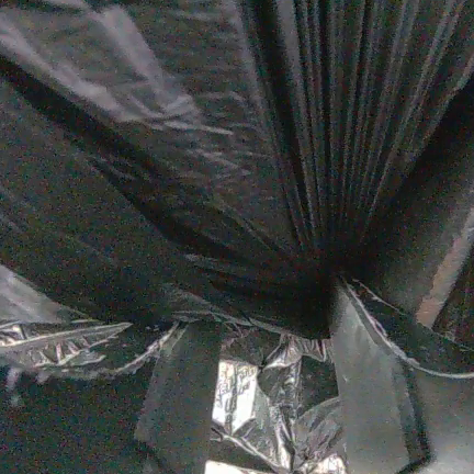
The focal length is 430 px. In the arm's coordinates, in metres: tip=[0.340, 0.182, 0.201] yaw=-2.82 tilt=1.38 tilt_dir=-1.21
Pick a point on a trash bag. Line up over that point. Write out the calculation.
Trash bag: pixel (176, 139)
Going straight down, the gripper lands at: (271, 274)
Error right in the image ≈ -0.003 m
Error up in the image ≈ 0.002 m
Image right, in the arm's axes = (cos(yaw), sin(yaw)) = (cos(-2.82), sin(-2.82)) = (-0.949, -0.316)
Image up, in the arm's axes = (-sin(yaw), cos(yaw)) = (0.316, -0.949)
Move = error right * image right + error up * image up = -0.003 * (-0.949, -0.316) + 0.002 * (0.316, -0.949) = (0.003, -0.001) m
New position = tip + move = (0.340, 0.182) + (0.003, -0.001) = (0.343, 0.181) m
Length of the move = sqrt(0.003^2 + (-0.001)^2) = 0.003 m
Lined up before the move (within 0.02 m)? 0.003 < 0.02, so yes
